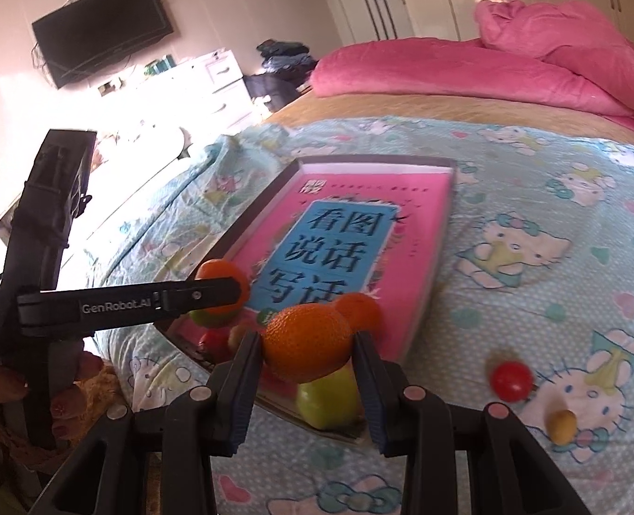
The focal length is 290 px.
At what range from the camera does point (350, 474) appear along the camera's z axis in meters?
0.144

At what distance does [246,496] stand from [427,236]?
0.887 ft

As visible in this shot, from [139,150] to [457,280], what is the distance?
1.325 m

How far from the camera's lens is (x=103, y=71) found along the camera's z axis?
0.956m

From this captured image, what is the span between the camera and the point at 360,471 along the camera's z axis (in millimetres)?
144

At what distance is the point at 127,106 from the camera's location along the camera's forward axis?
1029mm

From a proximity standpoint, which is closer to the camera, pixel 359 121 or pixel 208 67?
pixel 359 121

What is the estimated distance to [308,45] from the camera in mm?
2268

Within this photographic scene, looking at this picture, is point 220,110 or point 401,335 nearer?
point 401,335

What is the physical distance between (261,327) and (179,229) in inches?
10.54

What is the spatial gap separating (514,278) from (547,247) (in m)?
0.060

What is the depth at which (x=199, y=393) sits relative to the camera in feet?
0.244

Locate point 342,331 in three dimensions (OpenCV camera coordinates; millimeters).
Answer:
(10, 28, 108)

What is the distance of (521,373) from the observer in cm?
13.9

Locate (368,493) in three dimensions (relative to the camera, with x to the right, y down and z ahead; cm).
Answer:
(3.3, 14.4, 13.0)

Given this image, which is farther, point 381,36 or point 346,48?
point 381,36

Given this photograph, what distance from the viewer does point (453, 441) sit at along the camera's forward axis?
0.180 feet

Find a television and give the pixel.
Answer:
[102,32]
